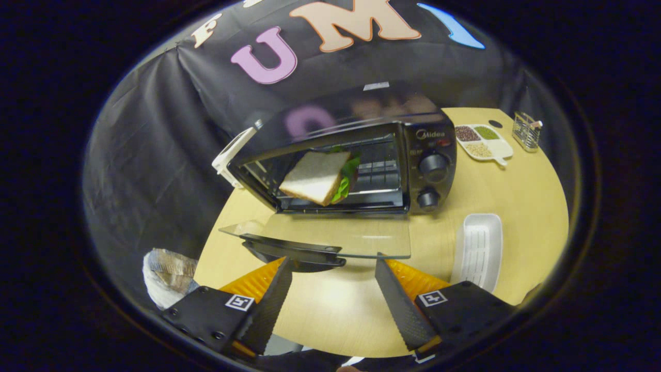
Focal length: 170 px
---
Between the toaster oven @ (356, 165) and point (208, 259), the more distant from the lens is point (208, 259).
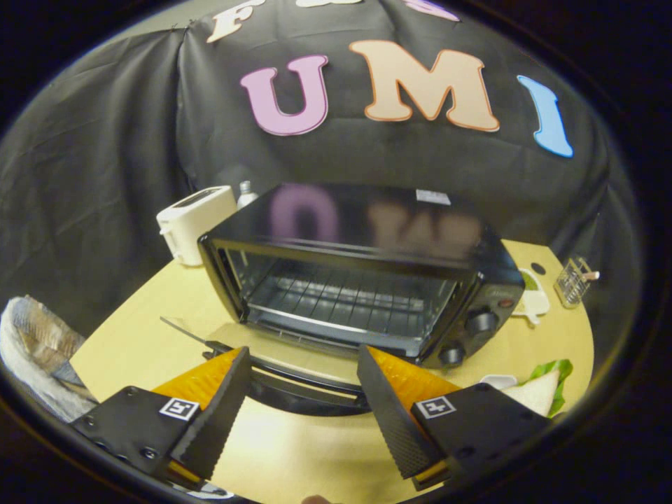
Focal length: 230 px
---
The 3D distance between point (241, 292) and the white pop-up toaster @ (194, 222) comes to 11.3 inches.
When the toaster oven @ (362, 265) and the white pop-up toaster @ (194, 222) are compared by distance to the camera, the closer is the toaster oven.
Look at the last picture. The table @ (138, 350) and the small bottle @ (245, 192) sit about 17.2 inches from each other.
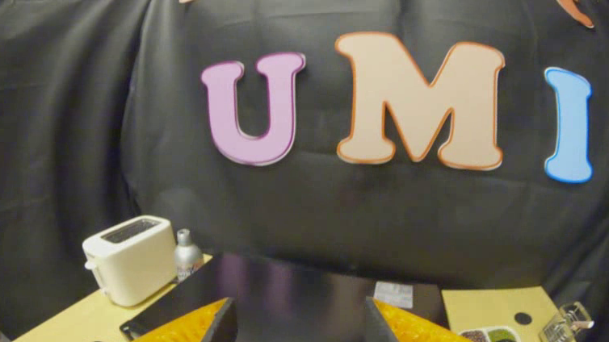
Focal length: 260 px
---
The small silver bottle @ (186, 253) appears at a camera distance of 16.7 inches.
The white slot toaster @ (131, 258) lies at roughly 16.1 inches from the camera.
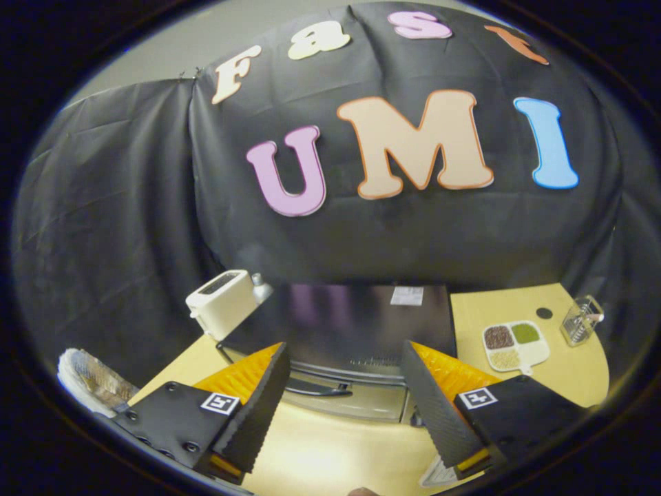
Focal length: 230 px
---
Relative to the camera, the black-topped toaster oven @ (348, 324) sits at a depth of 11.3 inches.
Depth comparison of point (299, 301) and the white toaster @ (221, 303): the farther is the white toaster @ (221, 303).
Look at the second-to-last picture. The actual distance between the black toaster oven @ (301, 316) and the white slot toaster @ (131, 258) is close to 15.0 inches.
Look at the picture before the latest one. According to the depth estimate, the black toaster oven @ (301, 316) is 9.2 inches from the camera.
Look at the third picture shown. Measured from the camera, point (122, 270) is 15.1 inches away.
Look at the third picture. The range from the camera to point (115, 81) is 24.8 inches.
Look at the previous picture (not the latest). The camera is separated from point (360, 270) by 23.1 inches.
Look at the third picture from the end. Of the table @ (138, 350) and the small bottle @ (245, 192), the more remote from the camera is the small bottle.
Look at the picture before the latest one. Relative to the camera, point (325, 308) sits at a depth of 9.7 inches.
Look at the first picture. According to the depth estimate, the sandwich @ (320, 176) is 10.3 inches from the camera.
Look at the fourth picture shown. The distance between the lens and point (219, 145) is 27.2 inches.
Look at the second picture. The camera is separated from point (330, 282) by 14.4 inches.
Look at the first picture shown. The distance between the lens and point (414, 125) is 5.2 inches.
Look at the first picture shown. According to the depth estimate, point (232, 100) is 22.6 inches from the camera.
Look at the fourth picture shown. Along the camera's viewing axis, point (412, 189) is 20.5 inches out.
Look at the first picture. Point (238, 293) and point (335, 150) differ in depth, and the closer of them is point (238, 293).
